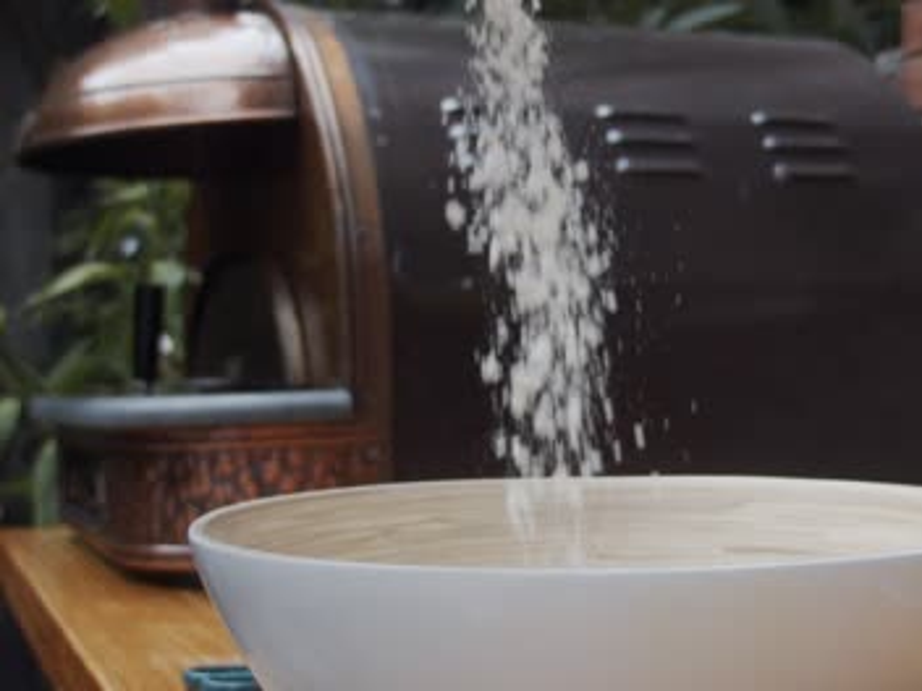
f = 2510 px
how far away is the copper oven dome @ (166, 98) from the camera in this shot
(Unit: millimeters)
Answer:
Somewhere near 2330mm.
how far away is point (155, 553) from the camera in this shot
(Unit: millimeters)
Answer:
Somewhere near 2212mm.
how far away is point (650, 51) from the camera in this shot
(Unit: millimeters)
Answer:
Somewhere near 2507mm.
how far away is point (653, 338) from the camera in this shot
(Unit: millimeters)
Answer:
Somewhere near 2338mm.
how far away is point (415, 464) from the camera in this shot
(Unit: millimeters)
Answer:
Somewhere near 2251mm.
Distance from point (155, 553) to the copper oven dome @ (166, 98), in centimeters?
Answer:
Just about 43.0cm.
